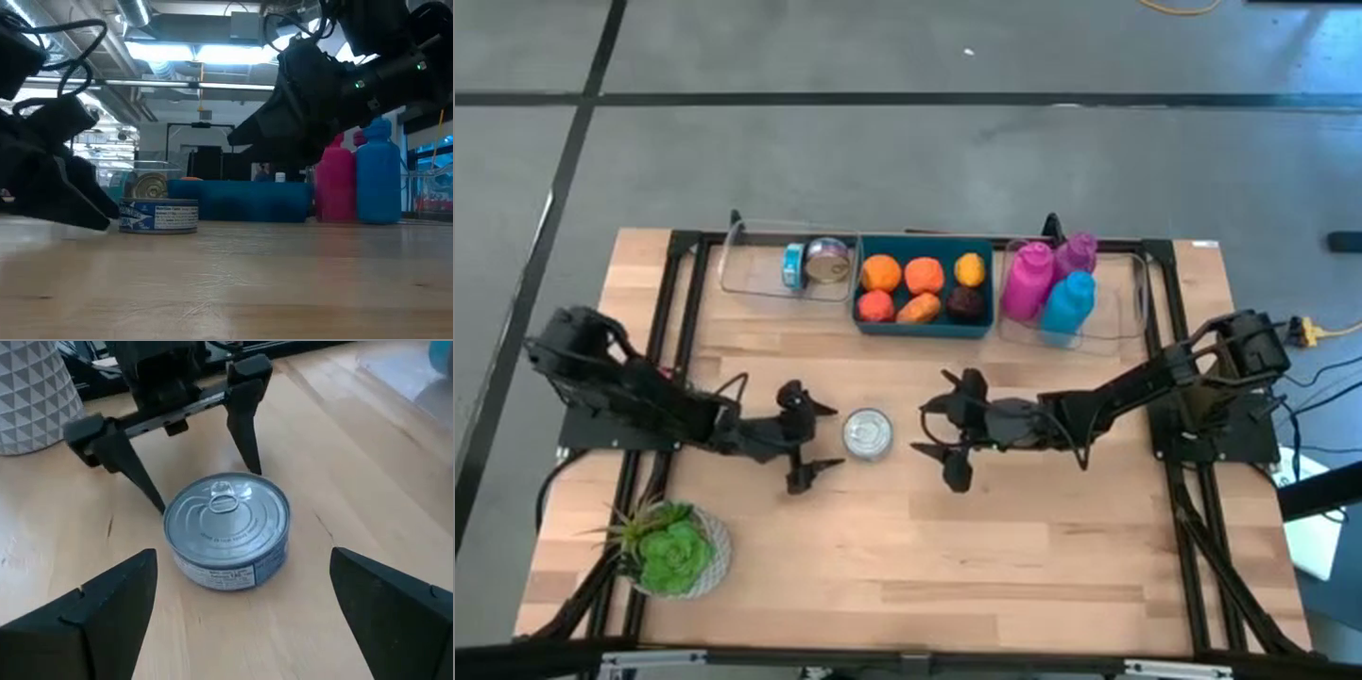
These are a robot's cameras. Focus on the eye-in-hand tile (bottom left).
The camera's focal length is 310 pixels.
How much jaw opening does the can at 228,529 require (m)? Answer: 0.077 m or so.
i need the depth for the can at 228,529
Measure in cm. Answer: Estimated at 18.7 cm.
